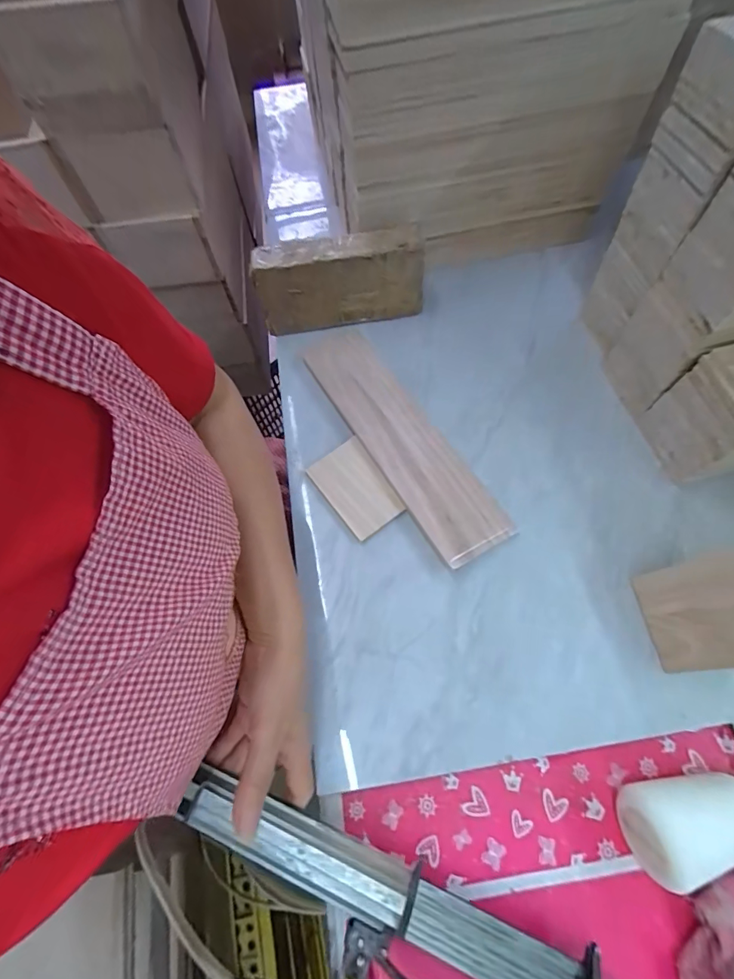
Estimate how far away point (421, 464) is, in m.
0.49
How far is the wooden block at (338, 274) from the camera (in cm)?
54.5
